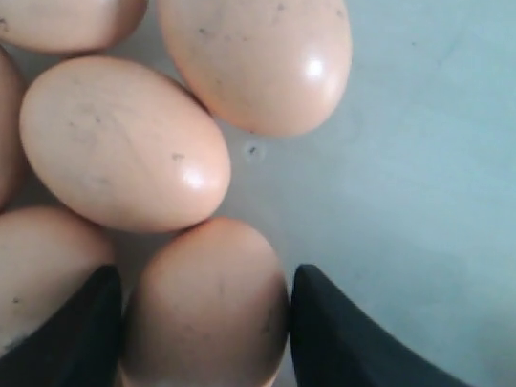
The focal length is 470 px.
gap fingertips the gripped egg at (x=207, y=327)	2.2 cm
